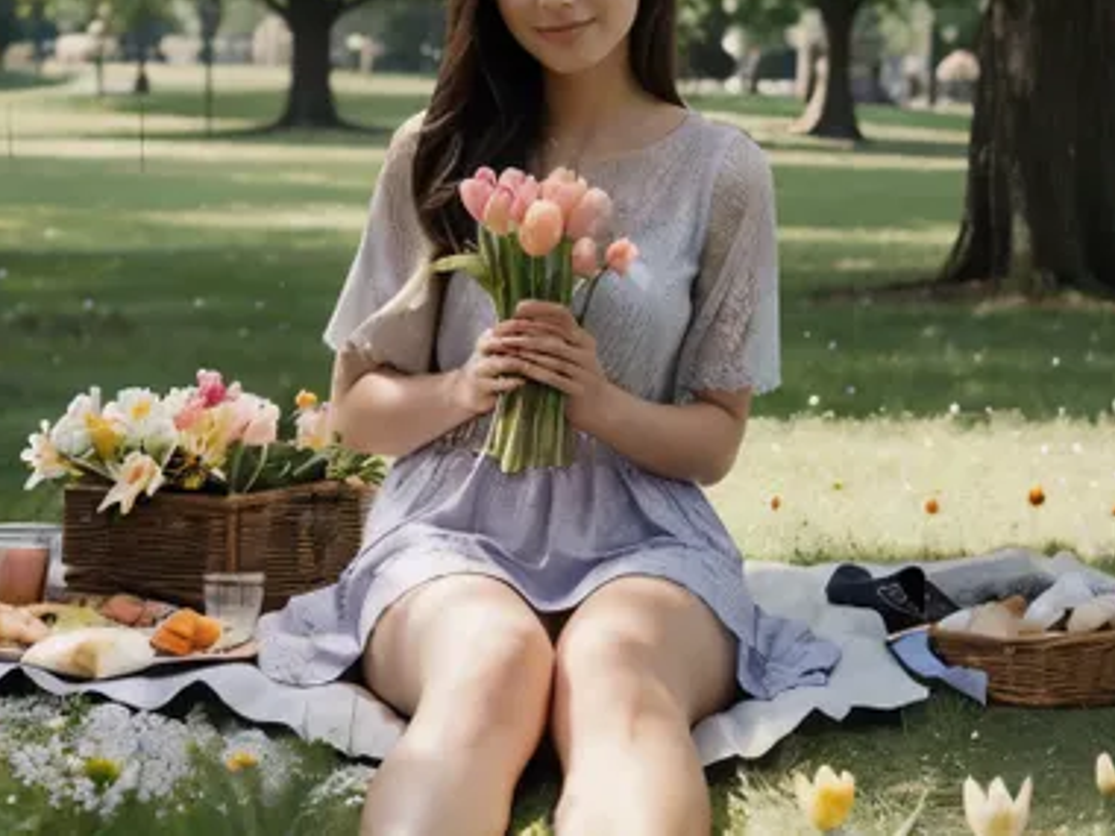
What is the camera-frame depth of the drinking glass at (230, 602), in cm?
578.1
